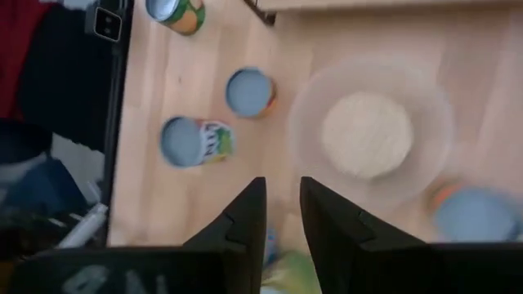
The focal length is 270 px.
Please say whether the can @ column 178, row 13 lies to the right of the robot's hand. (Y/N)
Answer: N
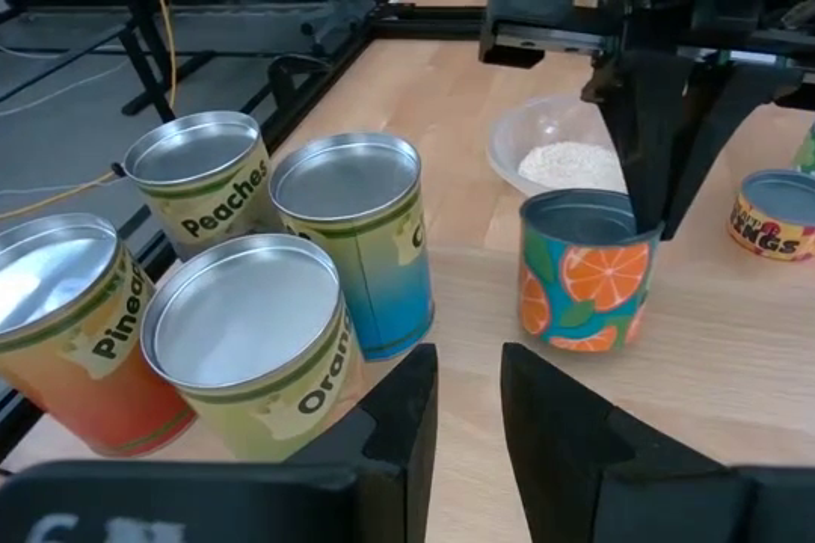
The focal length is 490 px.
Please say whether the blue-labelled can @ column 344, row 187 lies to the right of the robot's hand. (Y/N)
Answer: N
